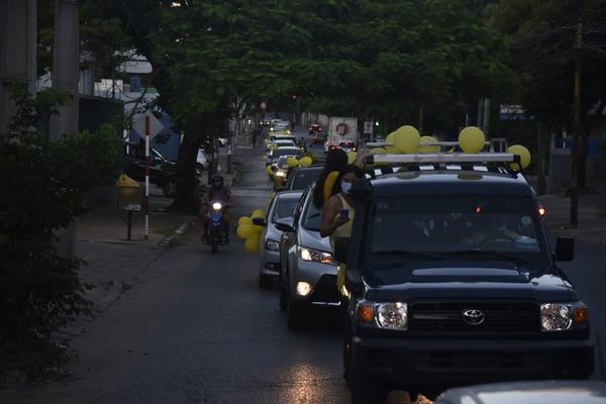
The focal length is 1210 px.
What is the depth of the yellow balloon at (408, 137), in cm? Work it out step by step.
Endpoints: (407, 125), (407, 153)
Actual size ≈ 30.1 cm
Size in pixels = 153 − 125 = 28 px
Distance = focal length × actual size / size in pixels = 1210 × 30.1 / 28 = 1300.8 cm
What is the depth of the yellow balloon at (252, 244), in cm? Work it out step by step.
Endpoints: (254, 234), (254, 252)
Actual size ≈ 30.3 cm
Size in pixels = 252 − 234 = 18 px
Distance = focal length × actual size / size in pixels = 1210 × 30.3 / 18 = 2036.8 cm
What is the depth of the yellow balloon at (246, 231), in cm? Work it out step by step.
Endpoints: (236, 231), (254, 231)
Actual size ≈ 29.4 cm
Size in pixels = 254 − 236 = 18 px
Distance = focal length × actual size / size in pixels = 1210 × 29.4 / 18 = 1976.3 cm
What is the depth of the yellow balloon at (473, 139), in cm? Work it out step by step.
Endpoints: (457, 139), (485, 139)
Actual size ≈ 31.1 cm
Size in pixels = 485 − 457 = 28 px
Distance = focal length × actual size / size in pixels = 1210 × 31.1 / 28 = 1344.0 cm
